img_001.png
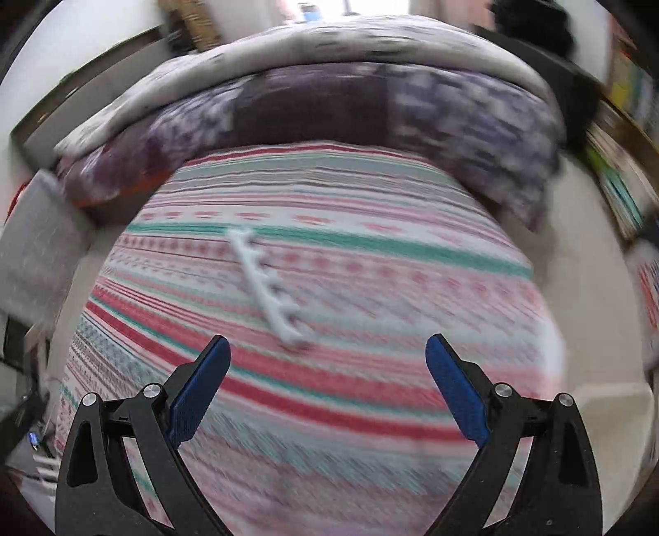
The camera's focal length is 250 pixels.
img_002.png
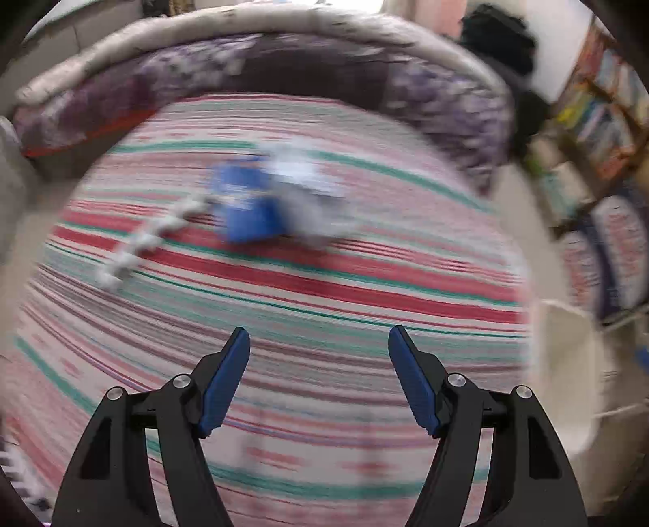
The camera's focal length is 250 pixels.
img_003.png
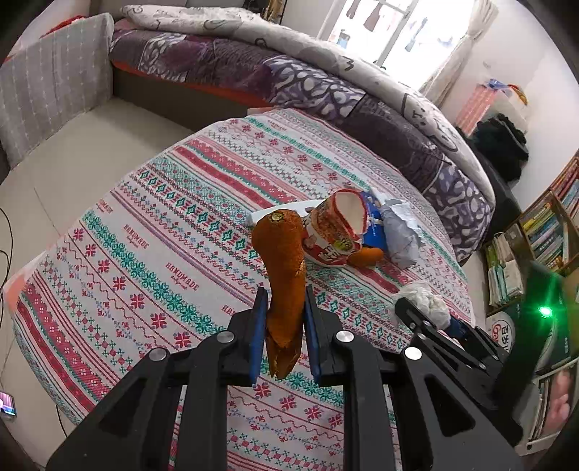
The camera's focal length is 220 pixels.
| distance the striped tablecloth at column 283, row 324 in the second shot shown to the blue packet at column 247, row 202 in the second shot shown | 10.7 centimeters |
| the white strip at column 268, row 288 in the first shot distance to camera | 21.5 centimeters |
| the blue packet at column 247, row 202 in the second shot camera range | 20.4 centimeters |
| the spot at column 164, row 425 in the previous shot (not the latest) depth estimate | 5.1 centimeters |
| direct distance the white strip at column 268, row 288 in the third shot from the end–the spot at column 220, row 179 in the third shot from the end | 22.1 centimeters |
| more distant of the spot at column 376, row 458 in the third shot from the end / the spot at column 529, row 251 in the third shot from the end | the spot at column 529, row 251 in the third shot from the end |
